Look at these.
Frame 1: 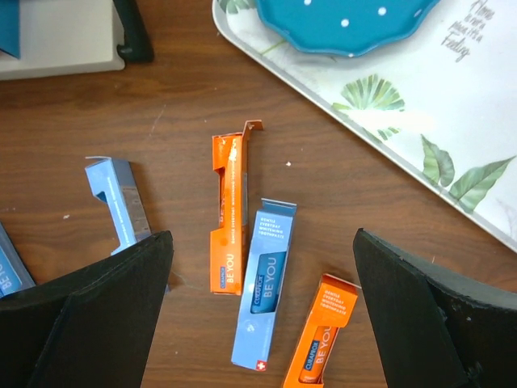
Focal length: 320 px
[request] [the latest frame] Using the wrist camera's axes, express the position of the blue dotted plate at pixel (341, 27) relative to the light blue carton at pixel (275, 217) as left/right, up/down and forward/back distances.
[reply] right by 66 mm, up by 189 mm and forward by 2 mm
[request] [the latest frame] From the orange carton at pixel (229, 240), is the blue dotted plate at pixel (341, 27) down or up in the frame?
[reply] up
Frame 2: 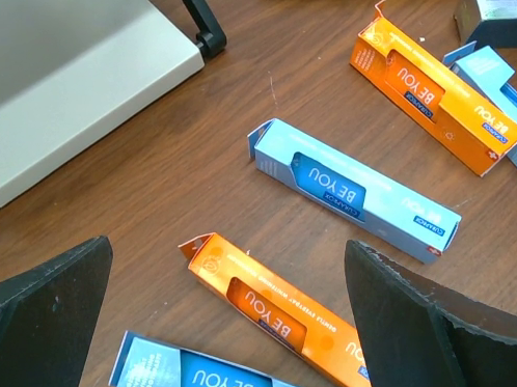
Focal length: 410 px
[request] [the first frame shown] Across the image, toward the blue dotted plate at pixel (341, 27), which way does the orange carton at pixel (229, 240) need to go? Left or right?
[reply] right
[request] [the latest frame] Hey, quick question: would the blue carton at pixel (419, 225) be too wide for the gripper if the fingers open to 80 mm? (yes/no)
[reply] no
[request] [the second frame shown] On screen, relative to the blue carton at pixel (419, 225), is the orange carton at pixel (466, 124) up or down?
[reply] up
